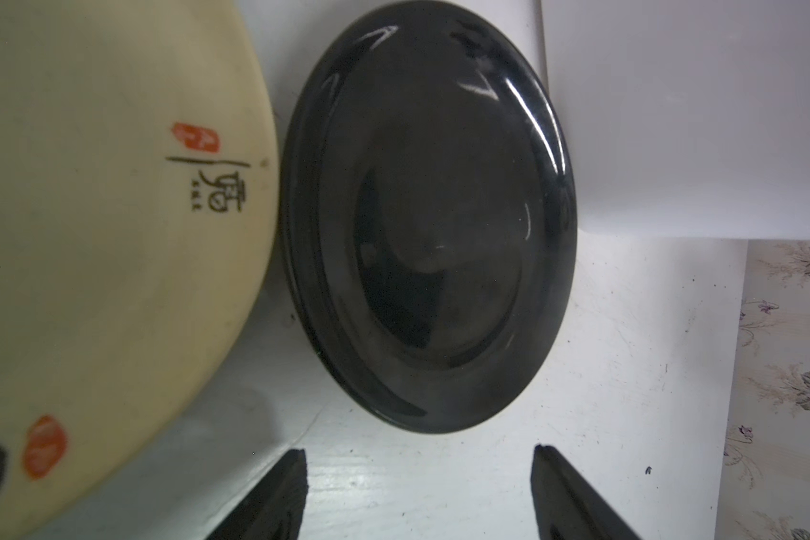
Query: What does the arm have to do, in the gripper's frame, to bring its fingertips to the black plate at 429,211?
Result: Right by 0.4 cm, up by 5.4 cm, forward by 6.4 cm.
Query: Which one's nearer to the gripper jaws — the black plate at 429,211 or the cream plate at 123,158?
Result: The black plate.
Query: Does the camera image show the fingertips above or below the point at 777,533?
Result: Above.
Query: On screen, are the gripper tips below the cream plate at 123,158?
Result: Yes.
